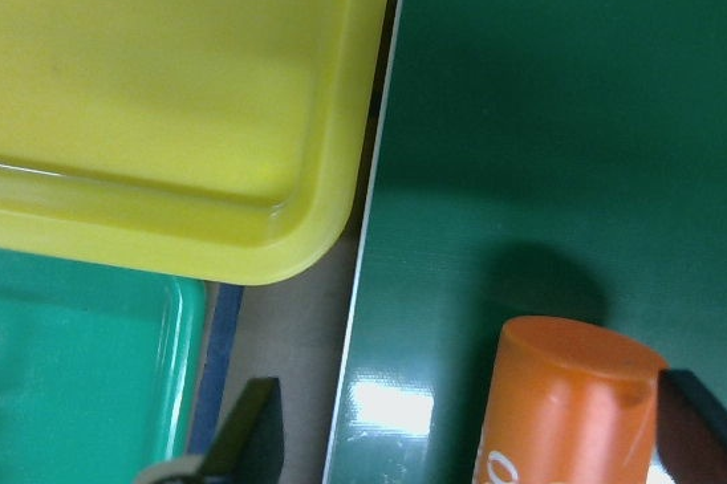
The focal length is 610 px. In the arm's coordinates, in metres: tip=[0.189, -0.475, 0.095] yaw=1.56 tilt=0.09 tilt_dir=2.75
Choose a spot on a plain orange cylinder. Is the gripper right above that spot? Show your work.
Plain orange cylinder: at (571, 403)
Going straight down, the gripper lands at: (456, 357)
Offset right in the image ≈ 0.025 m
Offset up in the image ≈ -0.001 m
Image right, in the arm's axes = (cos(yaw), sin(yaw)) = (cos(1.56), sin(1.56)) = (0.011, 1.000)
Image up, in the arm's axes = (-sin(yaw), cos(yaw)) = (-1.000, 0.011)
Move = offset right × image right + offset up × image up = 0.025 × (0.011, 1.000) + (-0.001) × (-1.000, 0.011) = (0.001, 0.025) m
Target = tip + move = (0.189, -0.475) + (0.001, 0.025) = (0.190, -0.450) m
Distance to move = √(0.001² + 0.025²) = 0.025 m
Lined up (within 0.02 m)? 0.025 ≥ 0.02, so no
